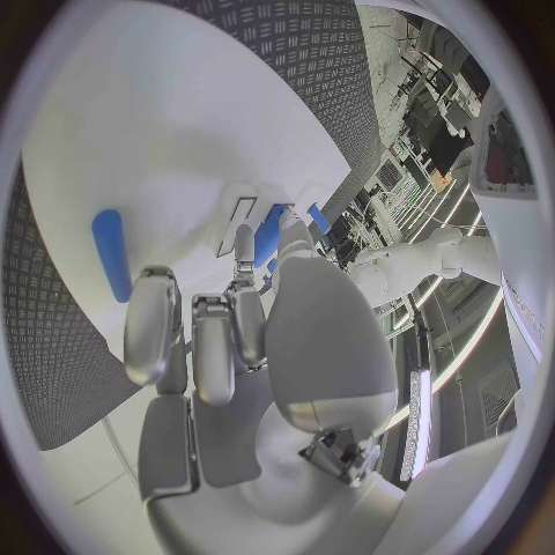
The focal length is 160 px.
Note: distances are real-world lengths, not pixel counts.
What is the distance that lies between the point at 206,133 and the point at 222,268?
0.14 meters

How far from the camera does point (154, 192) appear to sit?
0.208 feet

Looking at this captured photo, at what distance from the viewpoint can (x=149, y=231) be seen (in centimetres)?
7.7

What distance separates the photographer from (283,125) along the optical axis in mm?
90

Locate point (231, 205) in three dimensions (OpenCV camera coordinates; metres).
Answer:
(-0.029, -0.041, 0.105)

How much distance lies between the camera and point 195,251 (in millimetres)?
126

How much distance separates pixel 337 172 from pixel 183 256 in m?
0.25

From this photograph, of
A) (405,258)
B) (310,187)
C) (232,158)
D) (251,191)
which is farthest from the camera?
(405,258)

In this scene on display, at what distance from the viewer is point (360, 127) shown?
0.16 metres

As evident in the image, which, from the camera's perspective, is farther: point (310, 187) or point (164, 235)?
point (310, 187)

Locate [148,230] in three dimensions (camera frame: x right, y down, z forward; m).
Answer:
(-0.074, -0.022, 0.075)

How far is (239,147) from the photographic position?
8.3 centimetres

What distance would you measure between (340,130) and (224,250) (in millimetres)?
170

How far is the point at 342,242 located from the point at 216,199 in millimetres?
1875

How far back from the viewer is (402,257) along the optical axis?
0.30 metres

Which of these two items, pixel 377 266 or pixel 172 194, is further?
pixel 377 266

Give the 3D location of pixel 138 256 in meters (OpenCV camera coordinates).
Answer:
(-0.088, -0.011, 0.080)

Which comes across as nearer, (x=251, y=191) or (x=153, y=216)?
(x=153, y=216)

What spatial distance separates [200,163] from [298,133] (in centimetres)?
8.2

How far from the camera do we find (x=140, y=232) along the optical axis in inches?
2.81

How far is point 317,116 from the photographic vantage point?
10.2cm

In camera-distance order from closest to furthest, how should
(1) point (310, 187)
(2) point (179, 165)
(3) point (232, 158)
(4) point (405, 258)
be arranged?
1. (2) point (179, 165)
2. (3) point (232, 158)
3. (1) point (310, 187)
4. (4) point (405, 258)
